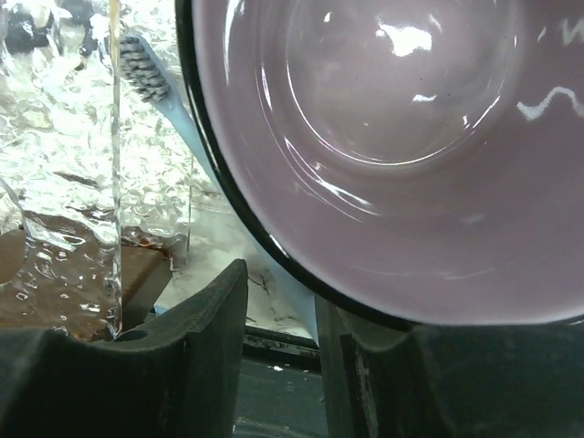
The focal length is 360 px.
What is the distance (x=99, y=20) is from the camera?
63 mm

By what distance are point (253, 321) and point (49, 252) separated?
103mm

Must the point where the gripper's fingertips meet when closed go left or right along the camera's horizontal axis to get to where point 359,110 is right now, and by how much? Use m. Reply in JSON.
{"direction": "right", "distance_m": 0.028}

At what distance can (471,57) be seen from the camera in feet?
0.373

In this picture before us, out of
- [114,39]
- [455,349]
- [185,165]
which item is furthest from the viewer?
[185,165]

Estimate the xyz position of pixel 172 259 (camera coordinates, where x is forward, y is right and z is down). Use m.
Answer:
(0.152, -0.052, 0.016)

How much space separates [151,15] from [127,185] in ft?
0.207

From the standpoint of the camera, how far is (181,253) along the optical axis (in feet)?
0.503

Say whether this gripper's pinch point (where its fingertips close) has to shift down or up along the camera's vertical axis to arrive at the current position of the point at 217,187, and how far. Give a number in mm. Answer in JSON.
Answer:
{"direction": "up", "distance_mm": 33}

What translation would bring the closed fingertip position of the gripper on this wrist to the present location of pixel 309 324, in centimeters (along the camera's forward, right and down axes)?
(1.7, 1.3, 2.8)

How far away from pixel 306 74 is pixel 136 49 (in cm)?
5.6

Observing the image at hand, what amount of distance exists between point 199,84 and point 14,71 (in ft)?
0.158

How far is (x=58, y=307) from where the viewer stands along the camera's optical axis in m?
0.085

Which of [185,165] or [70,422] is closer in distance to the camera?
[70,422]

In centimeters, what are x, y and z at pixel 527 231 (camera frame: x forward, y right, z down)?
(7.4, 4.9, 0.2)

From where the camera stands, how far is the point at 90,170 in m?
0.073

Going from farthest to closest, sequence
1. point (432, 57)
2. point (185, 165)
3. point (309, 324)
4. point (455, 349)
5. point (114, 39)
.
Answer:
1. point (309, 324)
2. point (185, 165)
3. point (432, 57)
4. point (114, 39)
5. point (455, 349)

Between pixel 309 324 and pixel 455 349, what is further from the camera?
pixel 309 324

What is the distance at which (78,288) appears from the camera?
3.26 inches

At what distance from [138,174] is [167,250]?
0.033 metres

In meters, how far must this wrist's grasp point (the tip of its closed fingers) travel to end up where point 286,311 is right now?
0.027

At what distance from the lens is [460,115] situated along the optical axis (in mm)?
118

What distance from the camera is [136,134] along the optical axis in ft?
0.445

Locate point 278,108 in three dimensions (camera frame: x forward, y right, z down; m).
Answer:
(0.121, -0.005, -0.038)

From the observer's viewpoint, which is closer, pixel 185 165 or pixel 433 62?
pixel 433 62

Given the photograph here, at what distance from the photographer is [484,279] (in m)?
0.062

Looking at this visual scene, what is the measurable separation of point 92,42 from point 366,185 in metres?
0.082
